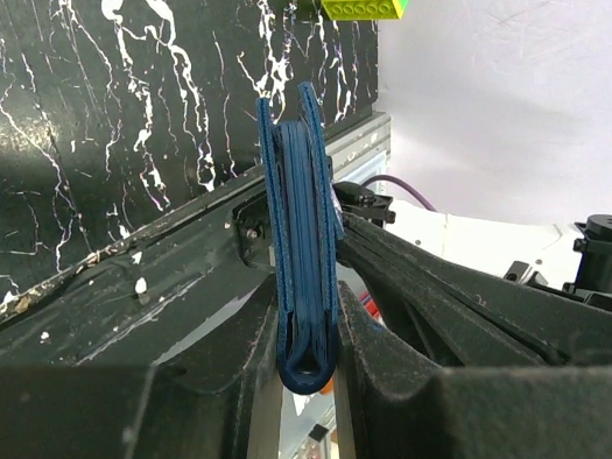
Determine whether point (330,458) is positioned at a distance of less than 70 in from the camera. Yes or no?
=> yes
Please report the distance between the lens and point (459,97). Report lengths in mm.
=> roughly 685 mm
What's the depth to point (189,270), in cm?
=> roughly 47.8 cm
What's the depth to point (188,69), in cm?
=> roughly 41.6 cm
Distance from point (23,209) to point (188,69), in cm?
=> roughly 18.5 cm
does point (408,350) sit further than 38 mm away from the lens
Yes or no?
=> yes
